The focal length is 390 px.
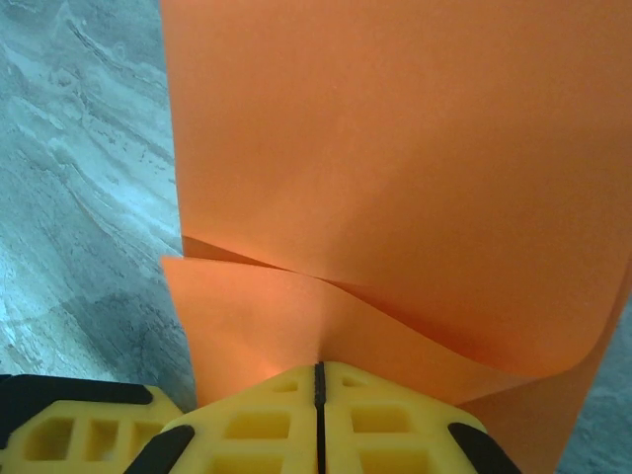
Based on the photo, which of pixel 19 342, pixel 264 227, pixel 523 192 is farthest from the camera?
pixel 19 342

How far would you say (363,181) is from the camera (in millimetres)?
75

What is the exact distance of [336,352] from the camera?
91 millimetres

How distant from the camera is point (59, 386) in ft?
0.36

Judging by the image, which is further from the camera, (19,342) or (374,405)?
(19,342)

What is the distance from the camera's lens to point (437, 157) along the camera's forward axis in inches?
2.59

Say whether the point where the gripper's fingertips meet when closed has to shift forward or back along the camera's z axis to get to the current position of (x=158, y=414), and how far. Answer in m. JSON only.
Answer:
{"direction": "forward", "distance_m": 0.024}

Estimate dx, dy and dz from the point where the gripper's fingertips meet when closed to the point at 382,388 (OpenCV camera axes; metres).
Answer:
(0.012, -0.006, -0.017)

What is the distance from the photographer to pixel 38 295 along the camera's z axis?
7.10 inches

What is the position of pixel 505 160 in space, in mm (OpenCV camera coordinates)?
(30, -12, 61)

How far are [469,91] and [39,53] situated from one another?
135mm

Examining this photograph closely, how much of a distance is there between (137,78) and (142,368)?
10.3 cm

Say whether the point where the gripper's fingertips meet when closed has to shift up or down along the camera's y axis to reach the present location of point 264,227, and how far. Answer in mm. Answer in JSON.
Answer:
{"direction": "up", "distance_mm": 38}

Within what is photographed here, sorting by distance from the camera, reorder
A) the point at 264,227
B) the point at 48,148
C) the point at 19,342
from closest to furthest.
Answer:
the point at 264,227 < the point at 48,148 < the point at 19,342

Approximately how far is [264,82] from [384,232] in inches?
1.58

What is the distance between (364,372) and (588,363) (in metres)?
0.04

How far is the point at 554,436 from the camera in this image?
68 millimetres

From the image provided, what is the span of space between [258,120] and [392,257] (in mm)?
41

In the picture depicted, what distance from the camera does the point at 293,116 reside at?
0.08 m

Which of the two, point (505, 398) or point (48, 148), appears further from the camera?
point (48, 148)

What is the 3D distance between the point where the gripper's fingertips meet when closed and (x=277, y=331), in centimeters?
1.7

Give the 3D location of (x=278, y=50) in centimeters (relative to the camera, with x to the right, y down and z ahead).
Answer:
(-0.8, -3.7, 7.7)

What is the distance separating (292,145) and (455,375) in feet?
0.19

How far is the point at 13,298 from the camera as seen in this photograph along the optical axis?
7.87 inches

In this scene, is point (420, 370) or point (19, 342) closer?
point (420, 370)

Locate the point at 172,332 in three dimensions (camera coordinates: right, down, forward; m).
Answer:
(-0.048, 0.031, 0.127)

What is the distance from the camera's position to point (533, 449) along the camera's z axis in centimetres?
7.1
